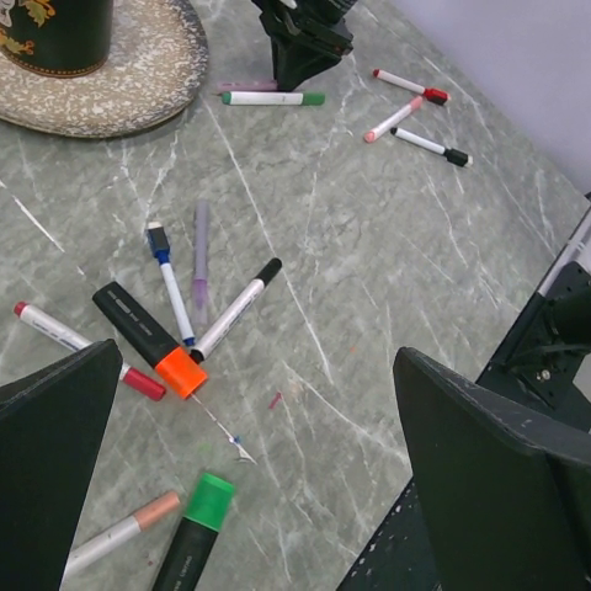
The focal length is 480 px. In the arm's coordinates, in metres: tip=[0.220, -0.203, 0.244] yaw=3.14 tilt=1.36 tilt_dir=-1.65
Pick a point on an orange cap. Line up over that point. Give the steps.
Orange cap: pixel (179, 369)
Going straight down, the gripper lands at: (156, 459)
Gap right in the image ≈ 0.007 m
Gap up in the image ≈ 0.062 m
Image right, in the arm's axes = (cos(yaw), sin(yaw)) = (cos(3.14), sin(3.14)) = (-1.000, 0.002)
Image up, in the arm's axes = (-sin(yaw), cos(yaw)) = (-0.002, -1.000)
Move = gap right × image right + gap up × image up = 0.007 × (-1.000, 0.002) + 0.062 × (-0.002, -1.000) = (-0.007, -0.062) m
Target = tip + move = (0.220, -0.203) + (-0.007, -0.062) = (0.213, -0.265) m
Distance to move = √((-0.007)² + (-0.062)²) = 0.062 m
Already lined up (within 0.02 m)? 0.062 ≥ 0.02, so no
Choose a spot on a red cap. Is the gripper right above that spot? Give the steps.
Red cap: pixel (134, 378)
Going straight down, the gripper lands at: (156, 459)
Gap right in the image ≈ -0.023 m
Gap up in the image ≈ 0.054 m
Image right, in the arm's axes = (cos(yaw), sin(yaw)) = (cos(3.14), sin(3.14)) = (-1.000, 0.002)
Image up, in the arm's axes = (-sin(yaw), cos(yaw)) = (-0.002, -1.000)
Move = gap right × image right + gap up × image up = -0.023 × (-1.000, 0.002) + 0.054 × (-0.002, -1.000) = (0.023, -0.054) m
Target = tip + move = (0.220, -0.203) + (0.023, -0.054) = (0.243, -0.257) m
Distance to move = √(0.023² + (-0.054)²) = 0.059 m
Lined up (within 0.02 m)? 0.059 ≥ 0.02, so no
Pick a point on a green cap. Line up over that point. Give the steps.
Green cap: pixel (214, 493)
Going straight down, the gripper lands at: (156, 459)
Gap right in the image ≈ 0.041 m
Gap up in the image ≈ -0.022 m
Image right, in the arm's axes = (cos(yaw), sin(yaw)) = (cos(3.14), sin(3.14)) = (-1.000, 0.002)
Image up, in the arm's axes = (-sin(yaw), cos(yaw)) = (-0.002, -1.000)
Move = gap right × image right + gap up × image up = 0.041 × (-1.000, 0.002) + (-0.022) × (-0.002, -1.000) = (-0.041, 0.022) m
Target = tip + move = (0.220, -0.203) + (-0.041, 0.022) = (0.179, -0.181) m
Distance to move = √((-0.041)² + 0.022²) = 0.047 m
Already lined up (within 0.02 m)? 0.047 ≥ 0.02, so no
